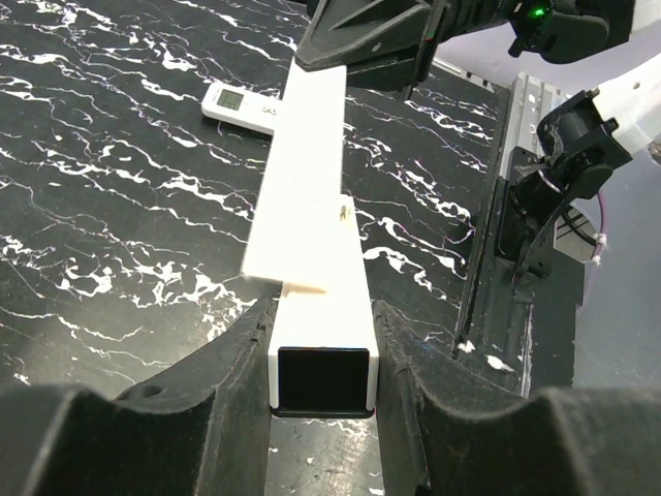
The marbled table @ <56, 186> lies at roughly forty-two centimetres from the camera.
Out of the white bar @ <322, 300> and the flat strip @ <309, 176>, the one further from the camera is the flat strip.
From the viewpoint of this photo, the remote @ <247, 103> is fifty-one centimetres away.
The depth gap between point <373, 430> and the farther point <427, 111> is twenty-five centimetres.
